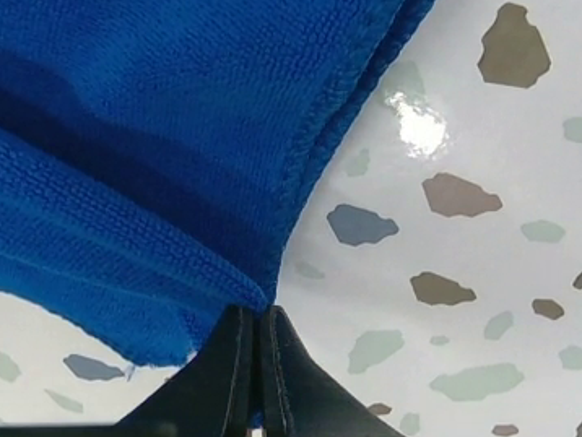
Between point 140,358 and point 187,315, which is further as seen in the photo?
point 140,358

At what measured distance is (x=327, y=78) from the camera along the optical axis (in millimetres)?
137

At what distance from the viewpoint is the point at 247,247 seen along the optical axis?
0.16m

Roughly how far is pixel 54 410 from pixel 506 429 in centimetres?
15.6

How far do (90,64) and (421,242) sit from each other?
95mm

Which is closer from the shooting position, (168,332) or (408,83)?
(408,83)

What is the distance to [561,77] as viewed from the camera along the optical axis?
148 mm

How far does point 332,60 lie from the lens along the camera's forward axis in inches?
5.29

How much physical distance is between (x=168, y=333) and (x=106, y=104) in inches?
2.89

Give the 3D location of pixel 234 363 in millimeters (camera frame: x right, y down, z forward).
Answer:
(-9, 24, 103)

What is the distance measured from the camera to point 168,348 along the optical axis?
19.0 cm

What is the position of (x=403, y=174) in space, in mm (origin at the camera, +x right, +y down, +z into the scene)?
(28, -11, 163)

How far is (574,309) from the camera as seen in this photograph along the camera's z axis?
7.26 inches

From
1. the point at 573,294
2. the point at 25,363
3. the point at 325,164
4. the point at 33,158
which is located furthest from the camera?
the point at 25,363

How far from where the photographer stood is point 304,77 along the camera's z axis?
136 mm

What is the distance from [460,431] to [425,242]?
3.15 inches

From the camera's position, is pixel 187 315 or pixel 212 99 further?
pixel 187 315

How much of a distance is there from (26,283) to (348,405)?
0.12 m

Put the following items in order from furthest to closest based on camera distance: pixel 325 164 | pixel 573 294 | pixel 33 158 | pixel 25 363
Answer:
pixel 25 363 > pixel 573 294 > pixel 325 164 > pixel 33 158

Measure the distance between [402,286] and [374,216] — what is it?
1.00 inches

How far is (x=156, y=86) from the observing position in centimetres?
13.9

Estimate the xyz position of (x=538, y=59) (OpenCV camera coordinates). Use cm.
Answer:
(5.5, -3.5, 14.6)

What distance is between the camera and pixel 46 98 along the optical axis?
14.4cm
